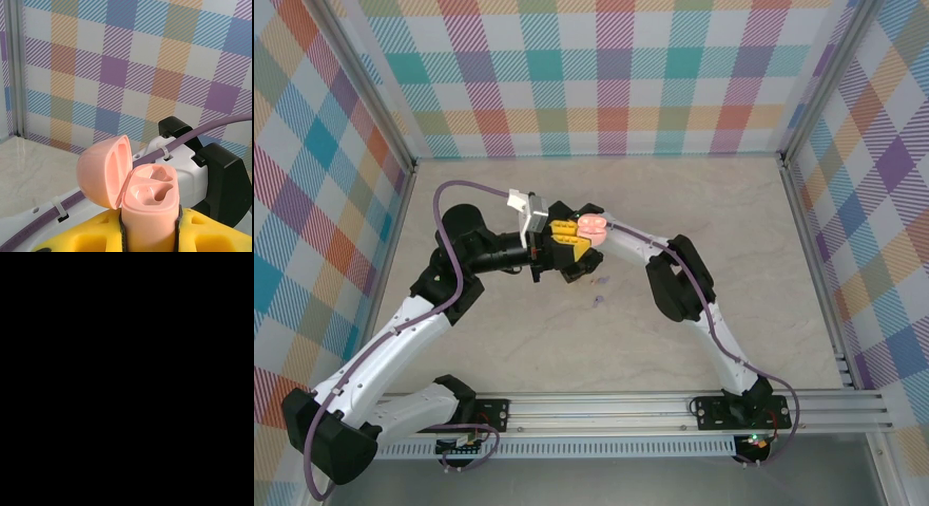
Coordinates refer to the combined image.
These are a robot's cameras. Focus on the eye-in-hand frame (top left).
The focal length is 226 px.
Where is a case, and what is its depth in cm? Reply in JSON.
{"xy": [147, 207], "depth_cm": 7.2}
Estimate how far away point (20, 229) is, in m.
0.16
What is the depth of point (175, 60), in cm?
67.6
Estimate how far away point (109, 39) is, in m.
0.69
